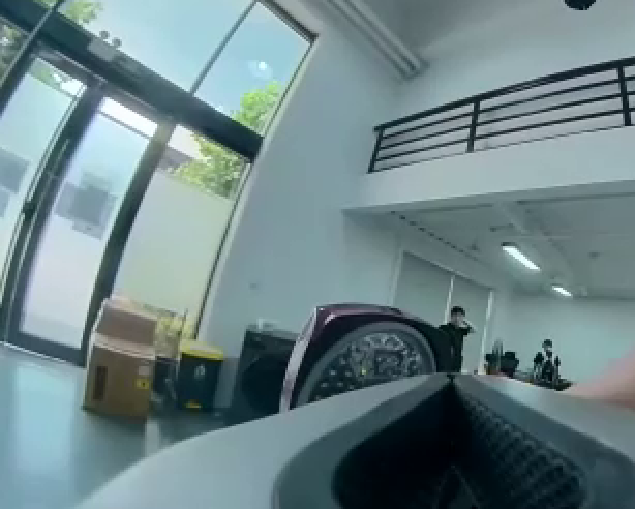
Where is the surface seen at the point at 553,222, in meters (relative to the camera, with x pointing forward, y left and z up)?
(2.871, -2.671, 0.338)

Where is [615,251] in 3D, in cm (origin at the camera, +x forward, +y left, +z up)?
(280.7, -378.0, -5.5)

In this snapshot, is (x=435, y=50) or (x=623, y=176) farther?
(x=435, y=50)

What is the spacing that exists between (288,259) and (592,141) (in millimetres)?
3240

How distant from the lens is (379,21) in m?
3.49

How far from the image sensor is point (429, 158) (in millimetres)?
3250

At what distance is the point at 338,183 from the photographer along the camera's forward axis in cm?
395.9

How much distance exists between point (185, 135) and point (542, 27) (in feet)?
13.70

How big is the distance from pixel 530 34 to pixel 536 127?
1.52 metres

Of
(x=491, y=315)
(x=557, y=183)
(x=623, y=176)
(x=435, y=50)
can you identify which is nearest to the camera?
(x=623, y=176)

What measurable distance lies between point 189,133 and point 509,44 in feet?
12.50

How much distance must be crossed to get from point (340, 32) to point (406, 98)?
4.413 ft

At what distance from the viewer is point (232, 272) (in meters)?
3.39

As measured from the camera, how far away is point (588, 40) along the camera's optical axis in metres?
1.88

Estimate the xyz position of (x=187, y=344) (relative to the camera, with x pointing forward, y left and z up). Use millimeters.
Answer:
(2988, 1216, -814)

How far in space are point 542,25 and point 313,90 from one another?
294.5 centimetres

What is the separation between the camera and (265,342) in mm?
2717

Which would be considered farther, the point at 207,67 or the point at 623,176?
the point at 207,67

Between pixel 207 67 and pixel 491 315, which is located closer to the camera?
pixel 207 67

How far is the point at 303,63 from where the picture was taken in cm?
377.6

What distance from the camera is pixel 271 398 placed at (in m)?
2.64

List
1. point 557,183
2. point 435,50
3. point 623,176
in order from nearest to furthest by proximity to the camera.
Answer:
point 623,176
point 557,183
point 435,50

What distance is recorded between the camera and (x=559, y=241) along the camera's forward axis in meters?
3.20
